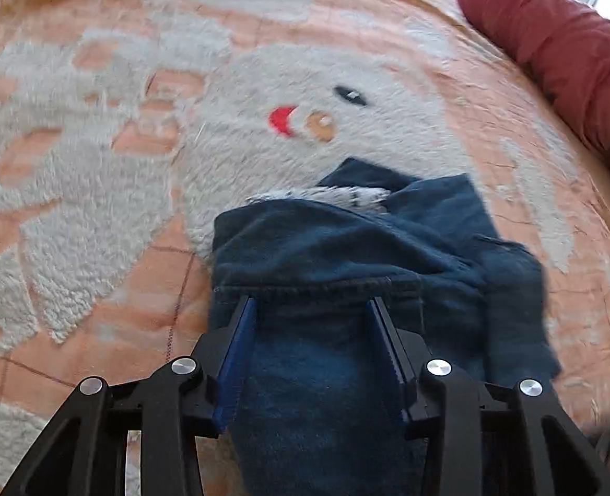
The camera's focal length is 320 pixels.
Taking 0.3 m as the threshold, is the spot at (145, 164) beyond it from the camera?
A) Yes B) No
B
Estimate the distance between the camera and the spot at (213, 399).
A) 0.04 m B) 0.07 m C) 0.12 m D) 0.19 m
B
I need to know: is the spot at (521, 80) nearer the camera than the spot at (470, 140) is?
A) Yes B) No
B
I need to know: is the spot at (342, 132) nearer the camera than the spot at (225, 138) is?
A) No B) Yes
A
